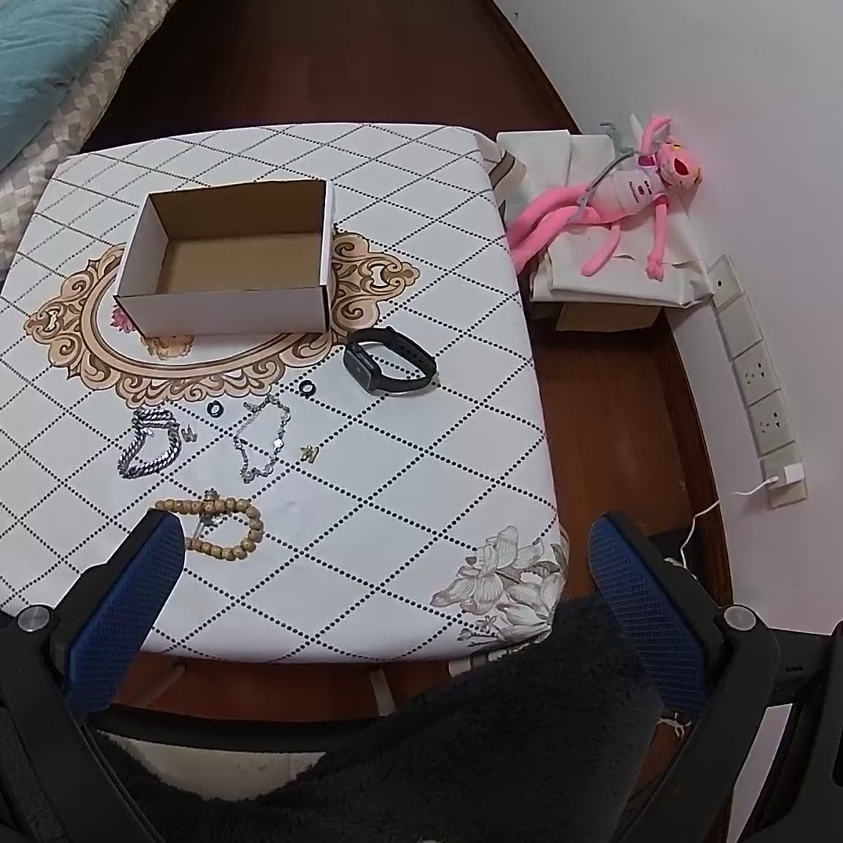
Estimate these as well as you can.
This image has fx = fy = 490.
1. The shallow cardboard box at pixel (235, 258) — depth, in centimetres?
44.3 cm.
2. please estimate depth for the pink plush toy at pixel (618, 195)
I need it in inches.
30.6 in.
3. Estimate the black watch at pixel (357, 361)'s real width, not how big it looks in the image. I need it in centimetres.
7.5 cm.
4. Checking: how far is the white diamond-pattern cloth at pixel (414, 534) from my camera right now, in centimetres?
35.3 cm.
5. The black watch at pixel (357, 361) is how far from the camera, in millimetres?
374 mm.
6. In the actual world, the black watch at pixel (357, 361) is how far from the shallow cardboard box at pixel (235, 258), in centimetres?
17.5 cm.
